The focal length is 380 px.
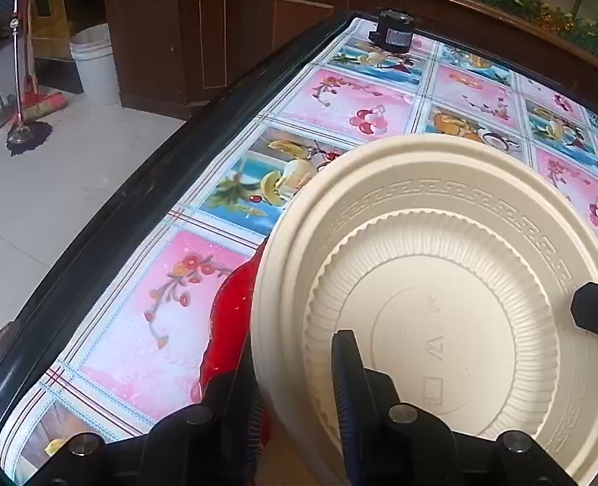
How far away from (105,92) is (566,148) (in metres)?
1.890

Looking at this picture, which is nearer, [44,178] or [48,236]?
[48,236]

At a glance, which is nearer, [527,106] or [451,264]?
[451,264]

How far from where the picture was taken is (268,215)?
285 millimetres

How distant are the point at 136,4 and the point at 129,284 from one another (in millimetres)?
1478

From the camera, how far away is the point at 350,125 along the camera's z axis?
37.1cm

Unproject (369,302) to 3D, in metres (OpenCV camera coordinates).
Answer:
(0.028, 0.024, 0.150)

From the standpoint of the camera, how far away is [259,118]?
36.6 cm

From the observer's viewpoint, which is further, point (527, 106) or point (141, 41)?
point (141, 41)

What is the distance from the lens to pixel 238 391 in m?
0.088

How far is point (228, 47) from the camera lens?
4.593ft

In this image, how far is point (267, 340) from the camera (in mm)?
97

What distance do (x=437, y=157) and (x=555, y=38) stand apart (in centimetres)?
131.6

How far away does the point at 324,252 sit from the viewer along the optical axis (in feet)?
0.439

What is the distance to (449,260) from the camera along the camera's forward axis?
0.526 feet

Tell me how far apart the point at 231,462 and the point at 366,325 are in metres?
0.088

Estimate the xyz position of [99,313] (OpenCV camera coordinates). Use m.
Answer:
(-0.129, 0.046, 0.219)

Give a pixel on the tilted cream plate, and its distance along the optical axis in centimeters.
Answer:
(440, 307), 15.4 centimeters
